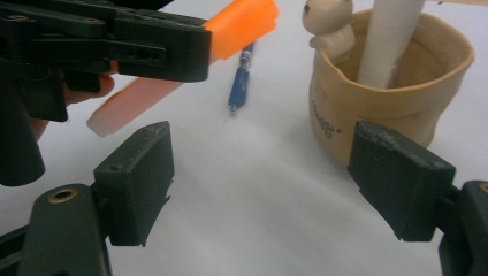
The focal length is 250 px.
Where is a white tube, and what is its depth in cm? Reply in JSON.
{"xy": [395, 14], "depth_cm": 12.7}
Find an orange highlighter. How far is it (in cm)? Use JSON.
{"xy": [243, 22], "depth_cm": 11.3}
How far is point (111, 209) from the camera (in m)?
0.067
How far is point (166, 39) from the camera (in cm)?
10.4
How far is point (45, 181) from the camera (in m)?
0.233
